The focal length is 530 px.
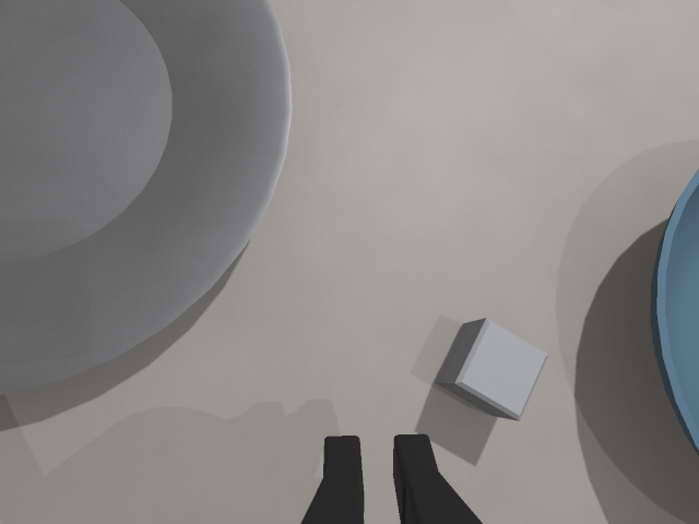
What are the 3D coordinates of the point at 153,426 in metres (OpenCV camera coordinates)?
(-0.066, 0.055, 0.176)

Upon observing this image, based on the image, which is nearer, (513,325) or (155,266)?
(155,266)

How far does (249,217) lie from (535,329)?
0.382 feet

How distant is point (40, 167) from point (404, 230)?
13.2 centimetres

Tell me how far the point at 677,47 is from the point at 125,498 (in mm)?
293

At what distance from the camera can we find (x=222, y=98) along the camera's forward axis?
191mm

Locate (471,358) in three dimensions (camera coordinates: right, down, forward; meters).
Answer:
(0.040, 0.032, 0.172)

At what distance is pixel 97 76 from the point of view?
7.60 inches

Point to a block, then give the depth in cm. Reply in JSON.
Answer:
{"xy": [492, 369], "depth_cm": 17.2}

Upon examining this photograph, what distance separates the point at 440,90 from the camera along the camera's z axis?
0.717 ft

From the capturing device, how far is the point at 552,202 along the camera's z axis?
0.216 metres

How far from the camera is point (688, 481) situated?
0.200 m

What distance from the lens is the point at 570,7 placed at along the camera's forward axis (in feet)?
0.779

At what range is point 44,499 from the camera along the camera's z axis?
0.166m

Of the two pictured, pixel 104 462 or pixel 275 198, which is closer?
pixel 104 462

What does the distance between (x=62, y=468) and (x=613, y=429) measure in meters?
0.195

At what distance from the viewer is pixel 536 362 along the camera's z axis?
175 mm

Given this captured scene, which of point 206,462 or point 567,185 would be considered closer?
point 206,462
